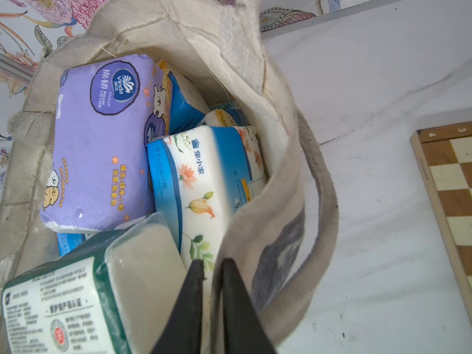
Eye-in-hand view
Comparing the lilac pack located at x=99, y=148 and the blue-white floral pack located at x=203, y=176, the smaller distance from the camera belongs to the blue-white floral pack.
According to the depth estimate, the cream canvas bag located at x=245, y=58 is 5.2 inches from the camera.
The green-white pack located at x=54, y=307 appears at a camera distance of 5.2 inches.
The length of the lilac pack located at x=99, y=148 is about 5.2 inches.
